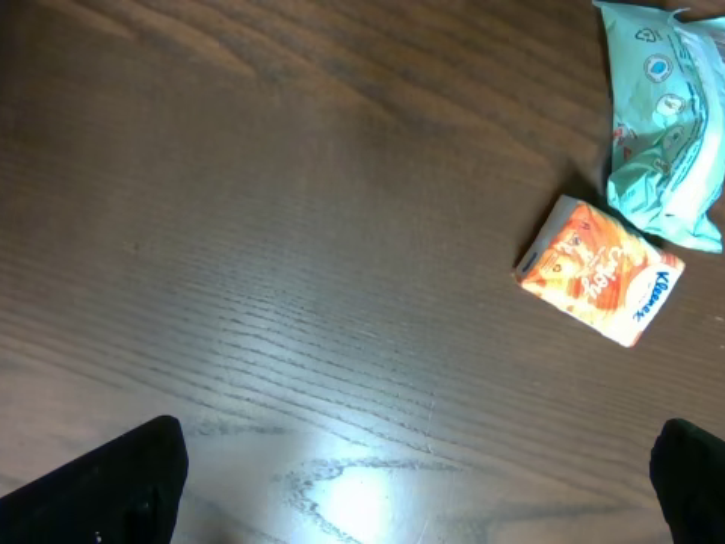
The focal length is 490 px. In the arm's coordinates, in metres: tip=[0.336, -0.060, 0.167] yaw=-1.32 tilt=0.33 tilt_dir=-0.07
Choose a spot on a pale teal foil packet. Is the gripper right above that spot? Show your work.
Pale teal foil packet: at (672, 55)
Going straight down, the gripper lands at: (380, 289)
Gap right in the image ≈ 0.135 m
Gap up in the image ≈ 0.117 m
Image right, in the arm's axes = (cos(yaw), sin(yaw)) = (cos(-1.32), sin(-1.32)) = (0.248, -0.969)
Image up, in the arm's axes = (-sin(yaw), cos(yaw)) = (0.969, 0.248)
Move = gap right × image right + gap up × image up = 0.135 × (0.248, -0.969) + 0.117 × (0.969, 0.248) = (0.147, -0.102) m
New position = tip + move = (0.336, -0.060) + (0.147, -0.102) = (0.483, -0.162) m
Length of the move = √(0.147² + (-0.102)²) = 0.179 m
Lined up (within 0.02 m)? 0.179 ≥ 0.02, so no
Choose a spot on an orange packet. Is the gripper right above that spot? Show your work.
Orange packet: at (591, 269)
Going straight down, the gripper lands at: (380, 289)
Gap right in the image ≈ 0.105 m
Gap up in the image ≈ 0.014 m
Image right, in the arm's axes = (cos(yaw), sin(yaw)) = (cos(-1.32), sin(-1.32)) = (0.248, -0.969)
Image up, in the arm's axes = (-sin(yaw), cos(yaw)) = (0.969, 0.248)
Move = gap right × image right + gap up × image up = 0.105 × (0.248, -0.969) + 0.014 × (0.969, 0.248) = (0.040, -0.098) m
New position = tip + move = (0.336, -0.060) + (0.040, -0.098) = (0.376, -0.158) m
Length of the move = √(0.040² + (-0.098)²) = 0.106 m
Lined up (within 0.02 m)? 0.106 ≥ 0.02, so no
